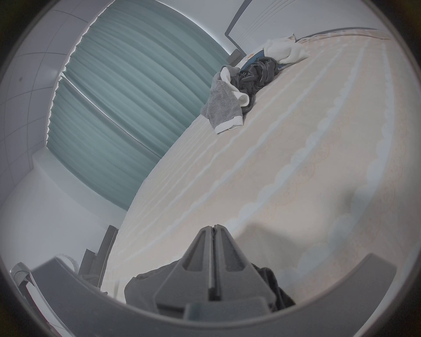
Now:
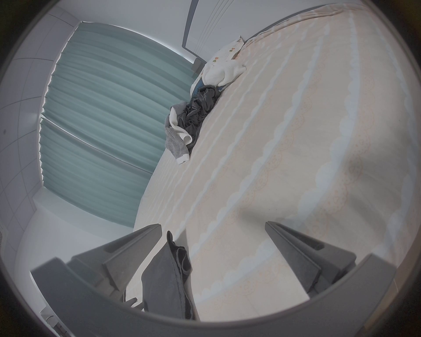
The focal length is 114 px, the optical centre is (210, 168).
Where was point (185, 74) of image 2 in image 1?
[219, 64]
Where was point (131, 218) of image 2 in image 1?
[128, 200]
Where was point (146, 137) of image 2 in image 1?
[164, 118]
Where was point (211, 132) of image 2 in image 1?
[284, 95]
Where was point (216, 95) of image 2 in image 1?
[276, 71]
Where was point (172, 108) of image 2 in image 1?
[225, 68]
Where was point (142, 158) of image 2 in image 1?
[155, 139]
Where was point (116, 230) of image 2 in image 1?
[109, 209]
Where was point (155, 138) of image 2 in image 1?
[173, 121]
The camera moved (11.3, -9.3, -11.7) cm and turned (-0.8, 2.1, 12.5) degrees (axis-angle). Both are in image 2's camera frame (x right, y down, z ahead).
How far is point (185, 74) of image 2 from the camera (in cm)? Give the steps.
Match in image 1: (219, 64)
Lens distortion: too large to triangulate
Estimated depth ~ 123.8 cm
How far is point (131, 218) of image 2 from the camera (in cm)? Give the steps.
Match in image 1: (128, 200)
Lens distortion: too large to triangulate
Estimated depth ~ 204.1 cm
